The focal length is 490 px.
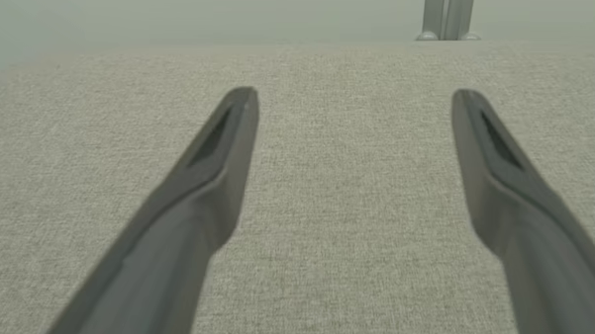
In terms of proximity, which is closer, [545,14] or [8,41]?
[545,14]

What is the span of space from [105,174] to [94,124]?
0.07 m

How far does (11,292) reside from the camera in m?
0.26

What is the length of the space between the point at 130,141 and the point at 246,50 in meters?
0.15

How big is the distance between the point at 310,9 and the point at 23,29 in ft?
1.52

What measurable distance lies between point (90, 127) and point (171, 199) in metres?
0.31

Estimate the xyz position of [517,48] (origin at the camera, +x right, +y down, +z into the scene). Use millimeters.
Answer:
(206, -109, 423)

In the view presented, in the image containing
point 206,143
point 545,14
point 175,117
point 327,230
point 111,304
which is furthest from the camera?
point 545,14

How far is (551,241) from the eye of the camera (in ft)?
0.23

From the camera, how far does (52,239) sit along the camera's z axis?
28.0cm

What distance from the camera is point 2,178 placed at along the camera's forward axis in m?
0.32

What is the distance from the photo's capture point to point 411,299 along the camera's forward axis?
0.23 m

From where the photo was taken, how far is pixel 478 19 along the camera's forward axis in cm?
72.6

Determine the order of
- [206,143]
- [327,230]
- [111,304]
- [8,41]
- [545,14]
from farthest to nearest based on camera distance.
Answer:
1. [8,41]
2. [545,14]
3. [327,230]
4. [206,143]
5. [111,304]

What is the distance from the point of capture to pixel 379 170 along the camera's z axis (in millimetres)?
297

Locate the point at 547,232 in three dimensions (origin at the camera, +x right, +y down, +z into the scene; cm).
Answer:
(3.7, 1.0, 7.1)

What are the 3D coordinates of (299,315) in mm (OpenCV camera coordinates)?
(2, 66, 234)

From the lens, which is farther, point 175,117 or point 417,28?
point 417,28

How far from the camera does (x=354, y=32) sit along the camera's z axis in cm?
76.0

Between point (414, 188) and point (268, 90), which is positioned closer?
point (414, 188)

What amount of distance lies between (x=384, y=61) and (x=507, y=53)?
0.11 metres

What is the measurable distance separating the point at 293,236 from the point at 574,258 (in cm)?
20.4

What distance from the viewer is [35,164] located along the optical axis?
331 mm
